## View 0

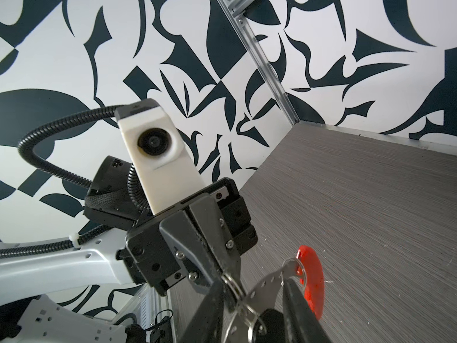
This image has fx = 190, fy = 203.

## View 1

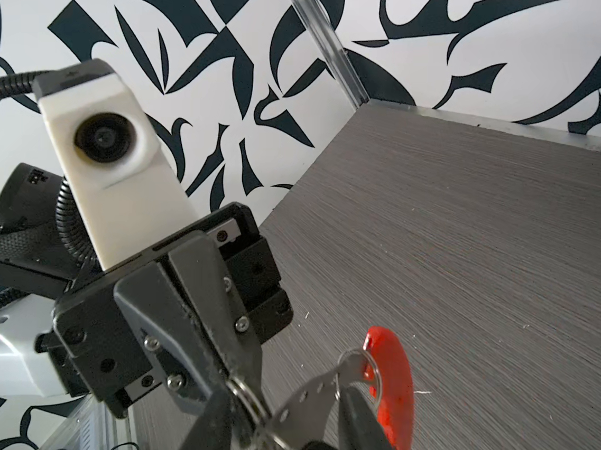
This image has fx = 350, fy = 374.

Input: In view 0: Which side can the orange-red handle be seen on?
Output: Right.
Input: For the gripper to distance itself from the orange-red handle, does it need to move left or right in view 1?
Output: Left.
